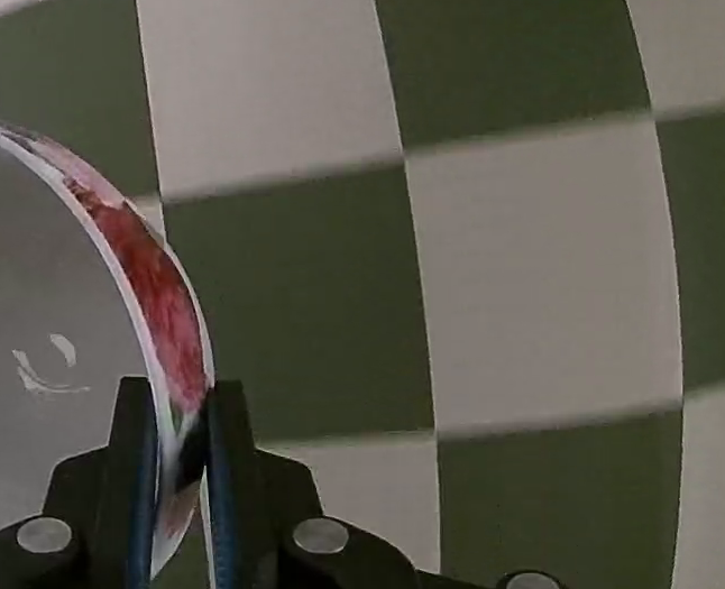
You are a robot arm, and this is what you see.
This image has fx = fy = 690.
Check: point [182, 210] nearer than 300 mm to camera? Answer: Yes
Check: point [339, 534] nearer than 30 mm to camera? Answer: No
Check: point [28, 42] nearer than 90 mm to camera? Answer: No
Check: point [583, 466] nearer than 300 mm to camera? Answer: Yes
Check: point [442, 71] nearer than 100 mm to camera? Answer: No
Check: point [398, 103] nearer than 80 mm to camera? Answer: No
